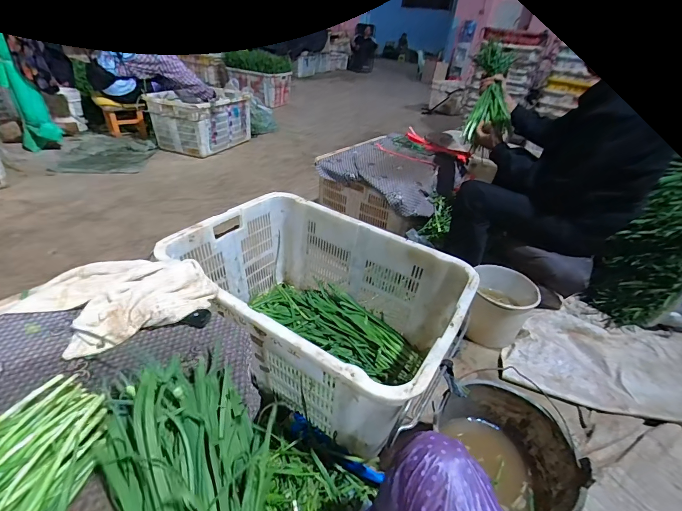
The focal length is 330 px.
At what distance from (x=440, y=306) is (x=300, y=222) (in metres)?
0.524

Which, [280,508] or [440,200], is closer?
[280,508]

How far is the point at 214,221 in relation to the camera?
948 millimetres

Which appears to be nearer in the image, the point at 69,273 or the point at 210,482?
the point at 210,482

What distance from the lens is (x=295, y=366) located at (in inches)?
26.80

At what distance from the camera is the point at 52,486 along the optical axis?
0.350 metres

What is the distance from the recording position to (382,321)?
1.108m

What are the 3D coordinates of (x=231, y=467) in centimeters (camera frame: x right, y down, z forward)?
(-13.2, 25.7, 40.3)

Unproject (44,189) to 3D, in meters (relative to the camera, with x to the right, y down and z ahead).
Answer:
(-1.650, -0.367, 1.858)

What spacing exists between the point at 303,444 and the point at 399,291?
0.505m

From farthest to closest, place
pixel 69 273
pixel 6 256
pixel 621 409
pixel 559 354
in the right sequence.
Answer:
pixel 6 256 > pixel 559 354 > pixel 621 409 > pixel 69 273

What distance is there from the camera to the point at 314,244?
1.144 meters

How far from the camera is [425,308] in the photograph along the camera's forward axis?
0.991 m

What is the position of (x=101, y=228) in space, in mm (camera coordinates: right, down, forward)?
(-1102, -126, 1537)

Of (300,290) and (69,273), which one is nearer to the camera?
(69,273)

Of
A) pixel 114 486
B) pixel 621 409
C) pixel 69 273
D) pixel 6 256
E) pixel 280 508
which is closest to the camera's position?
pixel 114 486

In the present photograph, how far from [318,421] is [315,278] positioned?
21.23 inches

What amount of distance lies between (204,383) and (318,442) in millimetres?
371

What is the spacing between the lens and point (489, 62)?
1.483 meters

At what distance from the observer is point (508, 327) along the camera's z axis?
1.141m

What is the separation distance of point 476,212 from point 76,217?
1.756 m

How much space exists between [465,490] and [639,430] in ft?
3.153

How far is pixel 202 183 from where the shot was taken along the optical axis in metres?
2.055
